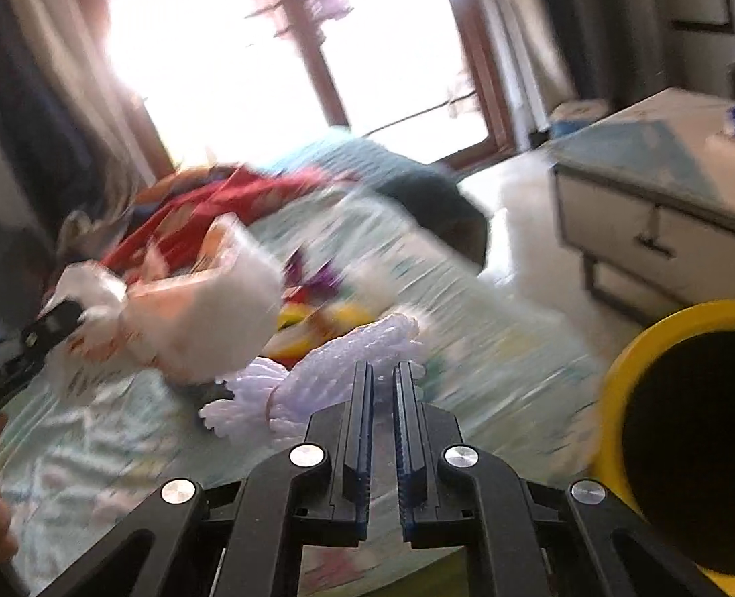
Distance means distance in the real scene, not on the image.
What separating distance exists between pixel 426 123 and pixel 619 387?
1.94 metres

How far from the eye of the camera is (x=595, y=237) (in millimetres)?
880

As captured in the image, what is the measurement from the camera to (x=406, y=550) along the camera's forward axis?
0.688 feet

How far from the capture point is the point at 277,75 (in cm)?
161.6

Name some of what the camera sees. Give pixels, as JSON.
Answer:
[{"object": "white foam net sleeve", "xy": [320, 363]}]

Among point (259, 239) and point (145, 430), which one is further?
point (259, 239)

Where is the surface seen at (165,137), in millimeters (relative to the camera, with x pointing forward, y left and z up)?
(1559, 897, 695)

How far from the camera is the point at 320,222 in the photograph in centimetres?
58.4

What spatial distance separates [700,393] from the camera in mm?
313

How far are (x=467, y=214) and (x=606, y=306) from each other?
0.50 metres

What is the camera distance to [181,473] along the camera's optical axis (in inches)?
11.62

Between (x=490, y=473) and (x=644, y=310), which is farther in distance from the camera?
(x=644, y=310)

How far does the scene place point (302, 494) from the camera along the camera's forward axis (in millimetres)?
71

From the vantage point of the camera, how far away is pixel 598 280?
1031 mm

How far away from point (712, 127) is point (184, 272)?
1226 mm

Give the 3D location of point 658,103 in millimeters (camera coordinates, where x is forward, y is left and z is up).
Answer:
(905, -876, 575)

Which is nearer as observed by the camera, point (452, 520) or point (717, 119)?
point (452, 520)

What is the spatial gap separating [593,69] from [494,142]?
71.0cm
